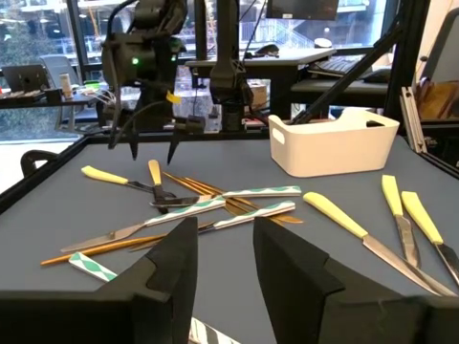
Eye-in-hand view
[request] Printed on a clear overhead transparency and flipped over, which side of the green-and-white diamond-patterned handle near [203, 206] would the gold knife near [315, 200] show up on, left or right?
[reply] left
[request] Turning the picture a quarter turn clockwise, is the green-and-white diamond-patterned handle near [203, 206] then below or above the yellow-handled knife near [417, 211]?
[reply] above
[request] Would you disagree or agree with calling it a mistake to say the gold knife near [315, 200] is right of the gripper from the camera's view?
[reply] disagree
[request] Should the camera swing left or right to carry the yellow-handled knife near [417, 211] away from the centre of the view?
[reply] left
